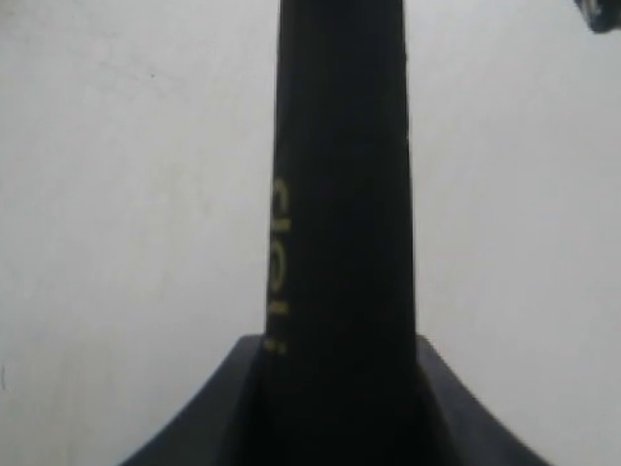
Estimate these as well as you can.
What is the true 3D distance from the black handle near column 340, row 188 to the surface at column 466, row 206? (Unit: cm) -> about 18.0 cm
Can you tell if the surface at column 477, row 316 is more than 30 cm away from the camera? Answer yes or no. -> no
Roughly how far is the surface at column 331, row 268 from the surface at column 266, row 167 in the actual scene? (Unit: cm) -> about 15.5 cm
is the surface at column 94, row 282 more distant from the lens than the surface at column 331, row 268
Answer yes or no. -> yes
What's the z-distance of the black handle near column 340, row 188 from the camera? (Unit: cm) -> about 8.9 cm
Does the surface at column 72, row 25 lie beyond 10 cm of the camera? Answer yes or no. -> yes
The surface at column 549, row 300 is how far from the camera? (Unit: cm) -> about 26.1 cm
